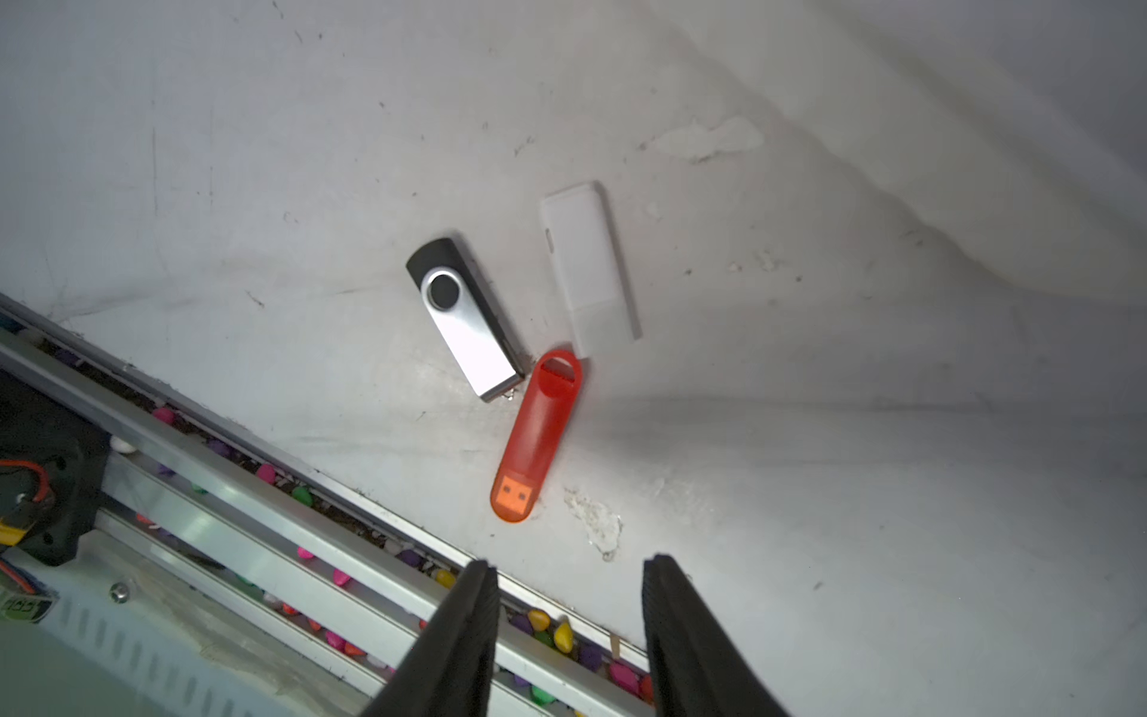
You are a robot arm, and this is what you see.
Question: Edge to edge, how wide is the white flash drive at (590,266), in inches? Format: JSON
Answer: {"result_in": 0.9}

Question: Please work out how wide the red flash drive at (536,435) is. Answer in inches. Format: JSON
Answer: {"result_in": 0.7}

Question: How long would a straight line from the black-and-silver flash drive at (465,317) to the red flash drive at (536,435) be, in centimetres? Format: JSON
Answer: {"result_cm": 4.6}

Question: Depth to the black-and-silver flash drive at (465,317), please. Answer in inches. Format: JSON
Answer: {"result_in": 5.5}

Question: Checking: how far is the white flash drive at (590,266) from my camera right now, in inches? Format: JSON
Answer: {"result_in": 5.2}

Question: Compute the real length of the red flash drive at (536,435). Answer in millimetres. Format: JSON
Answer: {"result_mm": 64}

